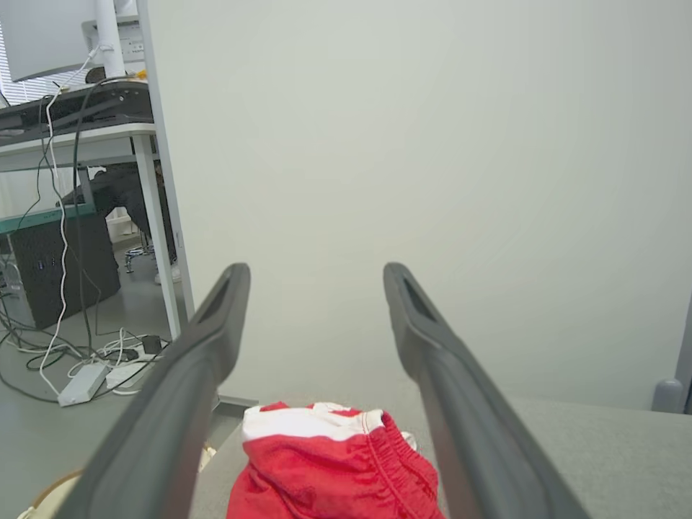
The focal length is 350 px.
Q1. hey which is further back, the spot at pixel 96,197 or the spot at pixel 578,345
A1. the spot at pixel 96,197

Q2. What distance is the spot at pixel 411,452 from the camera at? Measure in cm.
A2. 30.1 centimeters

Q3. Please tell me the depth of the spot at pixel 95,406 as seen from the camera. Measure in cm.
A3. 101.8 centimeters

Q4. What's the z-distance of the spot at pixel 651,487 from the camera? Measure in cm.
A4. 29.7 centimeters

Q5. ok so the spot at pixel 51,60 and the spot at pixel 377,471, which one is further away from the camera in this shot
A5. the spot at pixel 51,60

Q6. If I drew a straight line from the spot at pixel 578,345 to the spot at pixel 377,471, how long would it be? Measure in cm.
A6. 56.3 centimeters

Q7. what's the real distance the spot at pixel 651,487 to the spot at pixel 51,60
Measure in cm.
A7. 160.3 centimeters

